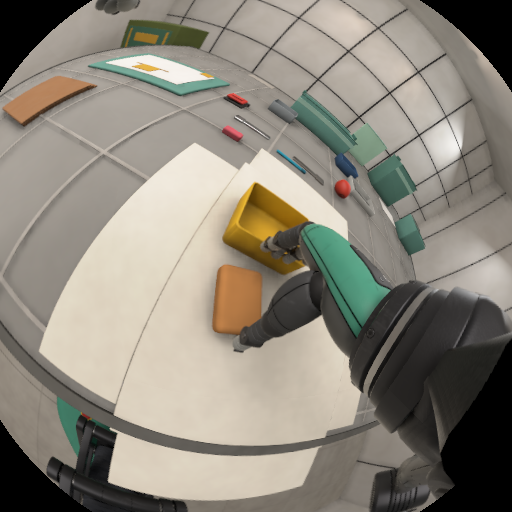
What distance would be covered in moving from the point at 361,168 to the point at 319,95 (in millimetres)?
1046

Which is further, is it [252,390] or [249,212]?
[249,212]

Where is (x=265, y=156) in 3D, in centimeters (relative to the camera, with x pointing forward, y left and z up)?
(41.0, -2.4, 24.7)

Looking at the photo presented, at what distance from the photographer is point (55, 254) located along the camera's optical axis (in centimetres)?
12.5

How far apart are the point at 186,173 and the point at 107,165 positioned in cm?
13.8

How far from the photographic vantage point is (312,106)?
2.147 ft

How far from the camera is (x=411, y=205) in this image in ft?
6.264

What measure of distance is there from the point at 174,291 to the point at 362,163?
1.567 metres

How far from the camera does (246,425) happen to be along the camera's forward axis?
0.558ft

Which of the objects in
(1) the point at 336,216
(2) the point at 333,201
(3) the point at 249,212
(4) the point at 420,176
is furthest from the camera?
(4) the point at 420,176

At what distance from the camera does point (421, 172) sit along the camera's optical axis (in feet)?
4.878

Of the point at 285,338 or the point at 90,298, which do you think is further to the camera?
the point at 285,338

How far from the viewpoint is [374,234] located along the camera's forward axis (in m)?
0.671

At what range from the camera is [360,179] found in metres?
0.930

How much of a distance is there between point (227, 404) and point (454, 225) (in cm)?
314.1

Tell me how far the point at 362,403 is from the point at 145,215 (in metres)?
0.599

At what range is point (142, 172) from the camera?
0.744 feet

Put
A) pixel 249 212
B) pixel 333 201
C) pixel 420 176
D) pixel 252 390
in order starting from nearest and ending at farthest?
pixel 252 390, pixel 249 212, pixel 333 201, pixel 420 176

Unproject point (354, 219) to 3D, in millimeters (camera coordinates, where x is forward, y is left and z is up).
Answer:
(583, -353, 131)

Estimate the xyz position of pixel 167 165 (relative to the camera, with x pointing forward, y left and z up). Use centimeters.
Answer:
(25.1, 14.5, 14.8)

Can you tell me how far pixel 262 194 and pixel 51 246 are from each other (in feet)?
1.056

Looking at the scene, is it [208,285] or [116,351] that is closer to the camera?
[116,351]

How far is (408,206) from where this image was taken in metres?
1.946
